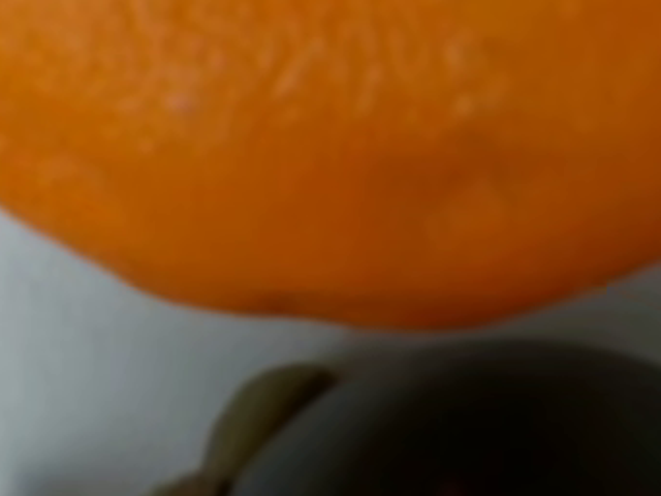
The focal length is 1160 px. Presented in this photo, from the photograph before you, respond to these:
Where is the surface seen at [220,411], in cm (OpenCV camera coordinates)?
(-1.1, 1.7, 11.9)

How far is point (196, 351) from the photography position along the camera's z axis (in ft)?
0.38

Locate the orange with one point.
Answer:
[361, 43]

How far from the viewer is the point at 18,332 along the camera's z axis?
0.383 ft

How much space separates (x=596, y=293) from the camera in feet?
0.37

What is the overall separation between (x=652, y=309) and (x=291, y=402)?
0.04 metres

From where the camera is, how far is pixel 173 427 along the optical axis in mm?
120

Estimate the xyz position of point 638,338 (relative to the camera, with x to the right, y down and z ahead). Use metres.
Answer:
(0.030, 0.009, 0.114)

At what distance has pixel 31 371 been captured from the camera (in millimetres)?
118

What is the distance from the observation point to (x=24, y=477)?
0.12 meters

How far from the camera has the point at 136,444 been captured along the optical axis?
0.12 m

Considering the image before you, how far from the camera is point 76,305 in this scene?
0.12 meters
